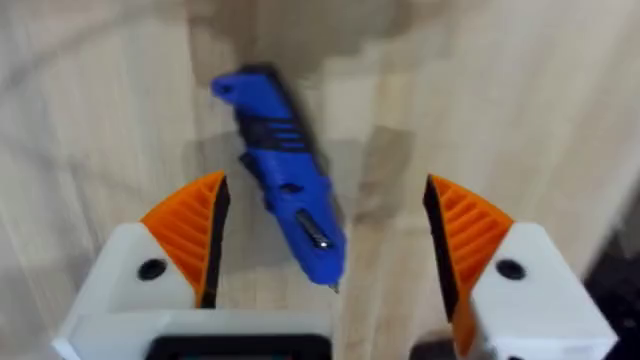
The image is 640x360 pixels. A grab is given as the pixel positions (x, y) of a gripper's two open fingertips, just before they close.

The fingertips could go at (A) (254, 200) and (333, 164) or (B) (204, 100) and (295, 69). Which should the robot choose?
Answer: A

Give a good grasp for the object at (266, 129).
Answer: [[249, 198], [332, 159]]

